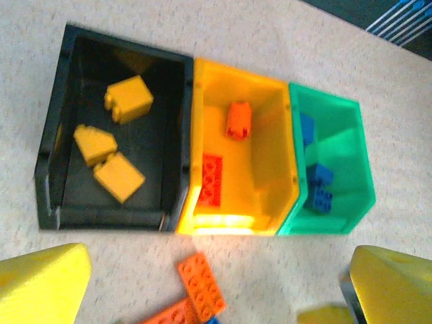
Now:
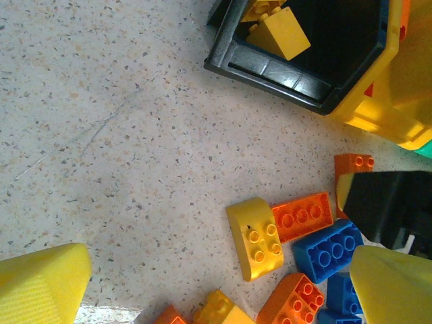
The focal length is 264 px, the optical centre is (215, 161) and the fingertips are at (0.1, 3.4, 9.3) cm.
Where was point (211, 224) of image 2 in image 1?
out of view
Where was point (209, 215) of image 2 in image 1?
out of view
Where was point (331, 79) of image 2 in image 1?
[162, 209]
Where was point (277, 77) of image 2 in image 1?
[111, 220]
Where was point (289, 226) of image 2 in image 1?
out of view
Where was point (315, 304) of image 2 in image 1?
out of view
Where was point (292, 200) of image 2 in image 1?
[157, 313]
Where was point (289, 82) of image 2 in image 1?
[125, 221]
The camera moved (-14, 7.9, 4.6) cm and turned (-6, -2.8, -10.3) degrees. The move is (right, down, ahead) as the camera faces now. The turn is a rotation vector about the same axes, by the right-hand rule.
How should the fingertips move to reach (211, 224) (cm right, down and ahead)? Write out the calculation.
Match in image 1: out of view, so can't triangulate
Depth ≈ 21.2 cm
Right of the camera = (x - centre x) × depth / focal length = (211 - 215) × 21.2 / 264 = -0.3 cm
Down from the camera = (y - centre y) × depth / focal length = (224 - 161) × 21.2 / 264 = 5.1 cm
Offset = (right, down, depth) - fingertips = (-0.3, 5.1, 21.2) - (0.1, 3.4, 9.3) = (-0.4, 1.7, 11.9) cm
Between the fingers? no
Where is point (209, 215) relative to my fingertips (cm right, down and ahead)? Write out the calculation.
Match in image 1: out of view, so can't triangulate
Depth ≈ 21.2 cm
Right of the camera = (x - centre x) × depth / focal length = (209 - 215) × 21.2 / 264 = -0.5 cm
Down from the camera = (y - centre y) × depth / focal length = (215 - 161) × 21.2 / 264 = 4.3 cm
Offset = (right, down, depth) - fingertips = (-0.5, 4.3, 21.2) - (0.1, 3.4, 9.3) = (-0.6, 0.9, 11.9) cm
Between the fingers? no
